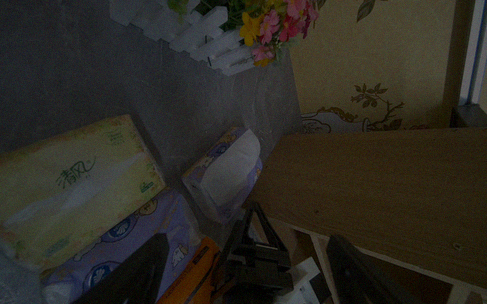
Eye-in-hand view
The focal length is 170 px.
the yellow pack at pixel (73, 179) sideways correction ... 14.7 cm left
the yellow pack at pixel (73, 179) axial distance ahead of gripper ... 5.7 cm
